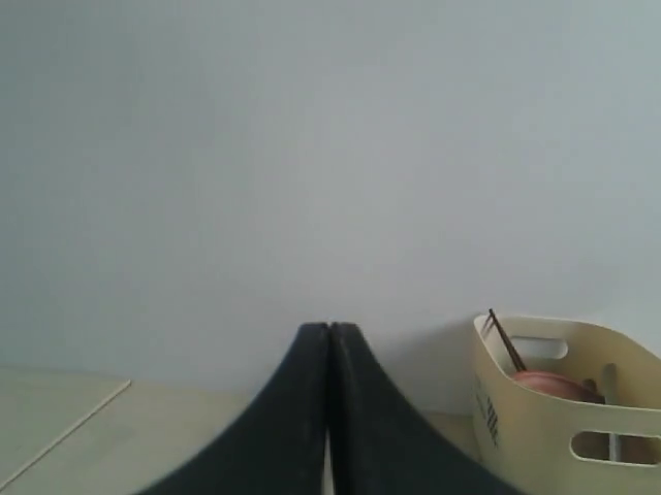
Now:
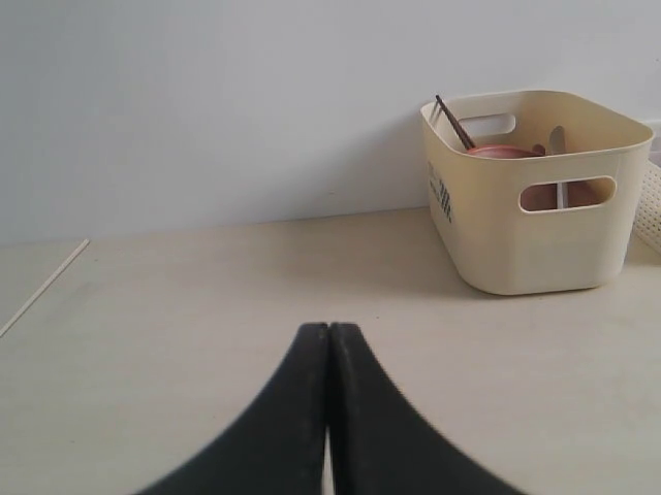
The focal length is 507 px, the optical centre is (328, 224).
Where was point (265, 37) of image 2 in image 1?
[340, 231]
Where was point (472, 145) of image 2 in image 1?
[523, 367]
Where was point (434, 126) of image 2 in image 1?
[485, 339]
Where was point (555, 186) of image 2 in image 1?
[607, 436]
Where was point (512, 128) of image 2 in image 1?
[564, 355]
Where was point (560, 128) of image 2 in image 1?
[613, 365]
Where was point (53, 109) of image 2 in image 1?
[140, 258]
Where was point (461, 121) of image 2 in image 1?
[512, 338]
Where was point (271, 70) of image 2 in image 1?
[339, 259]
